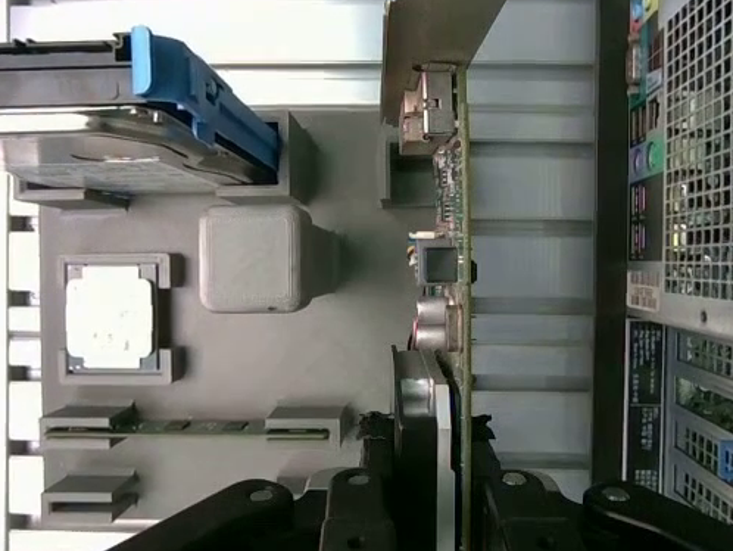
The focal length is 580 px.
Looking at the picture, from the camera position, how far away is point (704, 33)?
19.6 cm

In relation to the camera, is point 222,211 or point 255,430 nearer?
point 222,211

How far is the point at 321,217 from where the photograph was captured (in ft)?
0.96

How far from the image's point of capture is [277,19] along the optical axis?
0.30 m

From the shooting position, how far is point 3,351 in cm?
31.4

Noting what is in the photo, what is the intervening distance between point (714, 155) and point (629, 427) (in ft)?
0.46

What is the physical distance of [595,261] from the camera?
273mm

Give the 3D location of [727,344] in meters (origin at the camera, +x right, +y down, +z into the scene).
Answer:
(0.118, 0.022, 0.183)

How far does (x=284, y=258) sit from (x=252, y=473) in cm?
18.2

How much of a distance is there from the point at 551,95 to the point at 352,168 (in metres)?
0.11

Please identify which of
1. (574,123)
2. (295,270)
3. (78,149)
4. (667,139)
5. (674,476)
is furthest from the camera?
(574,123)

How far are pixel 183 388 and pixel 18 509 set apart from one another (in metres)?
0.12

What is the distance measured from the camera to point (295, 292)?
15.4 centimetres

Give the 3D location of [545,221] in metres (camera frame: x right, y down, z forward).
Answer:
(0.090, -0.027, 0.288)

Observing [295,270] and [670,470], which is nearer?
[295,270]

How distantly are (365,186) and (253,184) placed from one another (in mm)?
61

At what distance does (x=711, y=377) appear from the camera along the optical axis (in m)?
0.23

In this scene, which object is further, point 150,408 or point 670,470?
point 150,408

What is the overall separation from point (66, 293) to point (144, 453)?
89 mm

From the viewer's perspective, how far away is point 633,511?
0.317 feet

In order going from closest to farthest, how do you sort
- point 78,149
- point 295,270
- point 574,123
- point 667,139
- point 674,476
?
1. point 295,270
2. point 78,149
3. point 667,139
4. point 674,476
5. point 574,123

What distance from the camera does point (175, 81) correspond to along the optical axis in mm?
145

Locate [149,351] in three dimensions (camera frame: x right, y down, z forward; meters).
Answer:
(-0.105, 0.037, 0.286)
